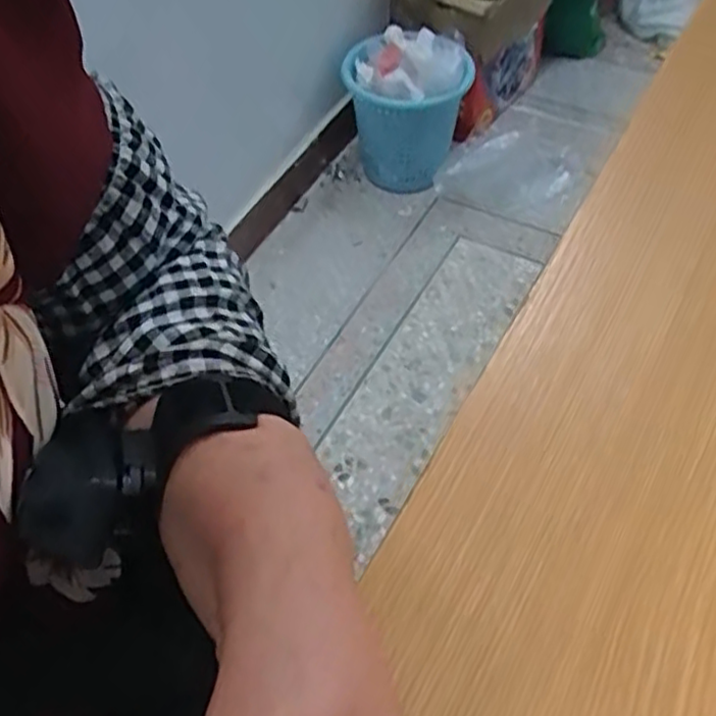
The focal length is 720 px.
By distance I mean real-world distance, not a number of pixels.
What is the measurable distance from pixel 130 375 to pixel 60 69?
0.384ft

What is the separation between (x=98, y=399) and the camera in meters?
0.297

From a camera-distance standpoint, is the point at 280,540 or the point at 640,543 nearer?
the point at 280,540

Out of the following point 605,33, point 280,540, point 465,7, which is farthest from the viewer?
point 605,33

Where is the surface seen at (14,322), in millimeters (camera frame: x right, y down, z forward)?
(-115, -12, 241)

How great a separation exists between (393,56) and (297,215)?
15.79 inches

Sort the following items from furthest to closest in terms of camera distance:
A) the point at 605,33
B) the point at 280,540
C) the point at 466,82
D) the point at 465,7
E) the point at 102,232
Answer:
1. the point at 605,33
2. the point at 465,7
3. the point at 466,82
4. the point at 102,232
5. the point at 280,540

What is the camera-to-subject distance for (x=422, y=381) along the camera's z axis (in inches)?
51.53

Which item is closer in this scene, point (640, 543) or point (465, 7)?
point (640, 543)

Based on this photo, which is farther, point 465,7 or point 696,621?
point 465,7

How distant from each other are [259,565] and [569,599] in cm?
12.7

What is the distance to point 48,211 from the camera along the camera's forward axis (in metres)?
0.252

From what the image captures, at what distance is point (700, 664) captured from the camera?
250 mm

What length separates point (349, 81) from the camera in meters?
1.528

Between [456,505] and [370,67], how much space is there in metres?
1.374

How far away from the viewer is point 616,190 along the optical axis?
0.481 metres

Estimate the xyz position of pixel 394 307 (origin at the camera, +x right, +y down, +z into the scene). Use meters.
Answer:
(0.072, -0.101, 1.443)

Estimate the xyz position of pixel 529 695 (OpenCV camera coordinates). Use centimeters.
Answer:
(5.9, 11.6, 24.8)

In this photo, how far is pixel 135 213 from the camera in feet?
1.016

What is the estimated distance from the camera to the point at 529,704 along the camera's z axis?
0.246m

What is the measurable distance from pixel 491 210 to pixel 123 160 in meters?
1.510

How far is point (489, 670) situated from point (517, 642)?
0.047 ft

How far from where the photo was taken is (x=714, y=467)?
0.296m
